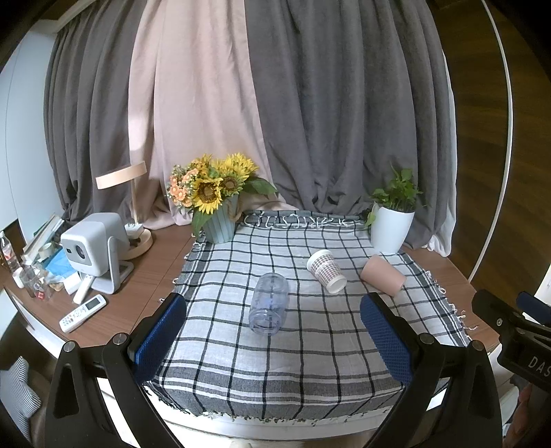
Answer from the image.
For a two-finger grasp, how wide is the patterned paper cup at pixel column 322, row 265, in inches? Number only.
2.3
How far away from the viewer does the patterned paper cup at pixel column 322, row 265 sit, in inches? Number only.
18.9
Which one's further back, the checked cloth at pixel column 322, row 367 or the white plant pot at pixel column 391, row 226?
white plant pot
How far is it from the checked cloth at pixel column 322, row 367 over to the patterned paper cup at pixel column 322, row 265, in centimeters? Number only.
23.8
